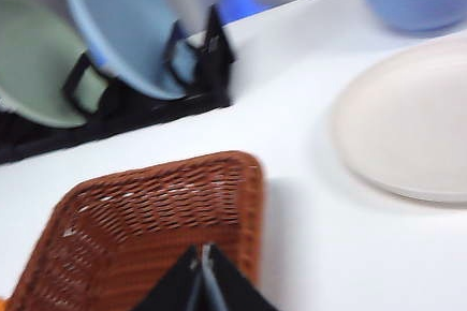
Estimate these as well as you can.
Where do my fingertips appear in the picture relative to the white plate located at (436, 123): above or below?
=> below
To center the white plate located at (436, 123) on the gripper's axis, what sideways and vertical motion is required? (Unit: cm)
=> right by 20.5, down by 4.9
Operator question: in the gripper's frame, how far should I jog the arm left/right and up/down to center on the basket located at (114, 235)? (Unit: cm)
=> left by 8.5, down by 15.8
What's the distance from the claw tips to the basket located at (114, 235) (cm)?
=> 35.0
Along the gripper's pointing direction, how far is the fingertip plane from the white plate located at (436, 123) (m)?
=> 0.306
